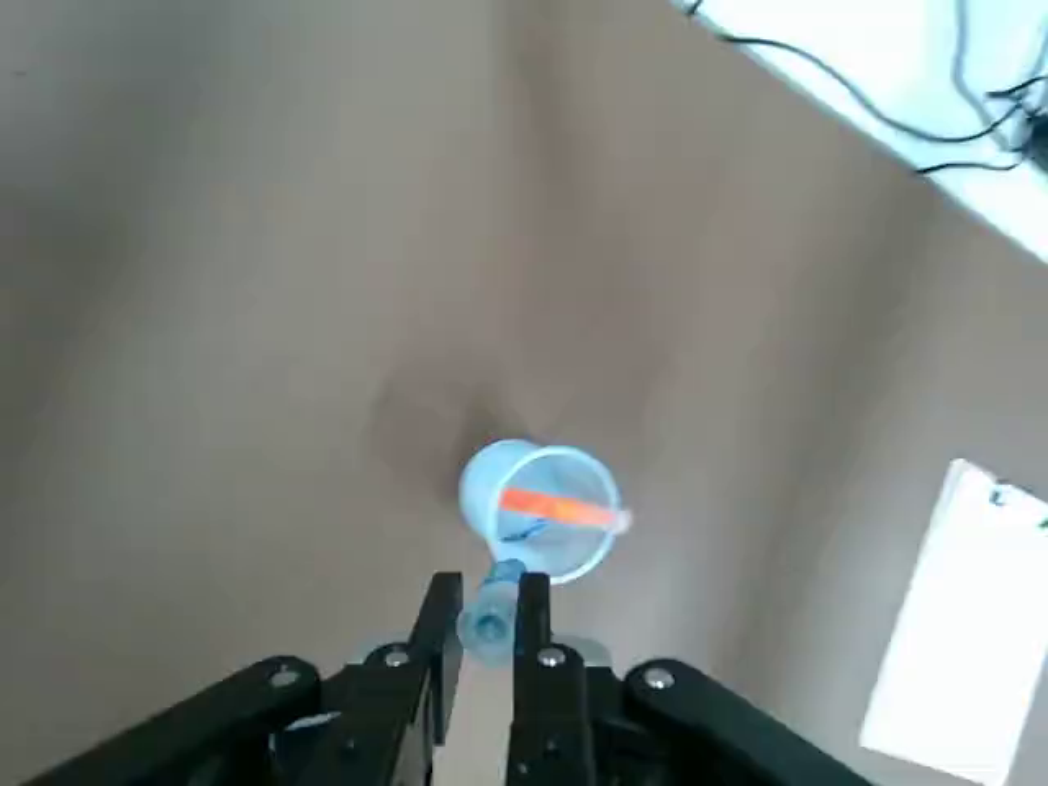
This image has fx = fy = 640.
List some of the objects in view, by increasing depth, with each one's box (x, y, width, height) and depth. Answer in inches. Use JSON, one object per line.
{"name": "orange marker", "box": [499, 488, 133, 46], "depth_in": 17.4}
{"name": "light blue cup", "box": [460, 439, 161, 146], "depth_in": 17.8}
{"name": "white paper", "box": [860, 460, 188, 326], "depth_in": 26.6}

